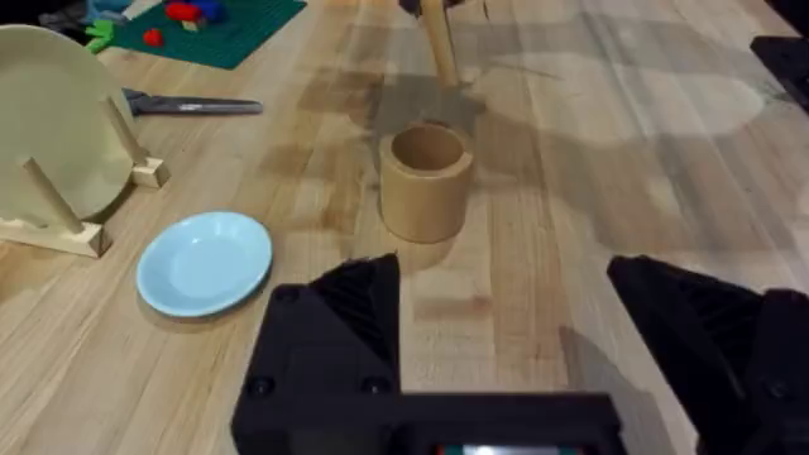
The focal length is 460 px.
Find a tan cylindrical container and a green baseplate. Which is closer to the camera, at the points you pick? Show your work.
Tan cylindrical container: at (425, 157), depth ≈ 30.7 cm
Green baseplate: at (218, 46), depth ≈ 47.0 cm
Comparison: 30.7 < 47.0
Answer: tan cylindrical container
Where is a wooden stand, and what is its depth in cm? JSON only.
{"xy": [77, 238], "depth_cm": 28.1}
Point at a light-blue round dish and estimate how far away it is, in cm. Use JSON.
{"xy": [204, 266], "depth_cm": 28.3}
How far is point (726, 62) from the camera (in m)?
0.47
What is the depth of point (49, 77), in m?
0.27
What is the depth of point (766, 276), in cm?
28.8
